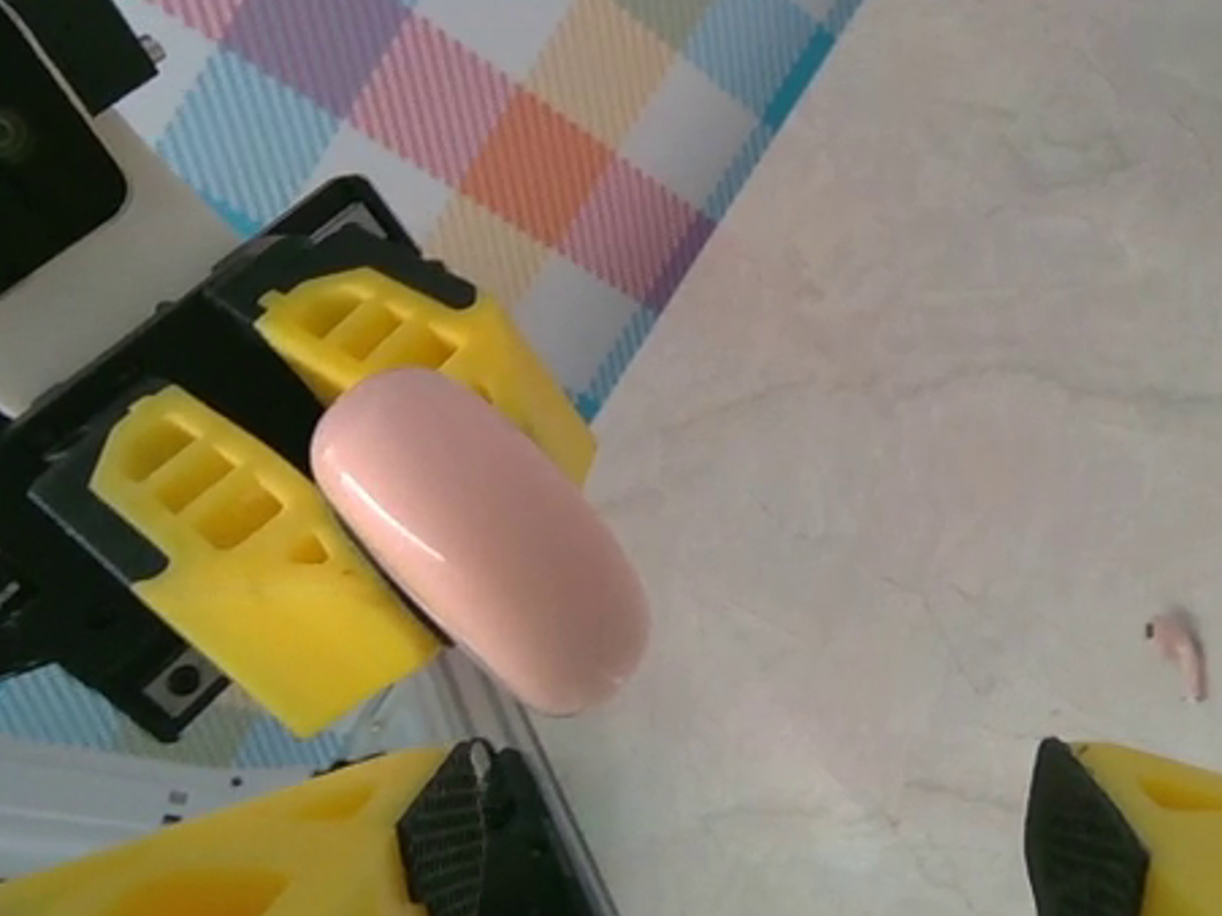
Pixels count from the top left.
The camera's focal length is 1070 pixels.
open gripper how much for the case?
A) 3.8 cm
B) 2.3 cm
B)
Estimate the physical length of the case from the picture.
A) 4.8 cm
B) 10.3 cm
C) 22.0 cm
A)
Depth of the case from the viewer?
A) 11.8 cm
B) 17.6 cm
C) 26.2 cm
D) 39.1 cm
A)
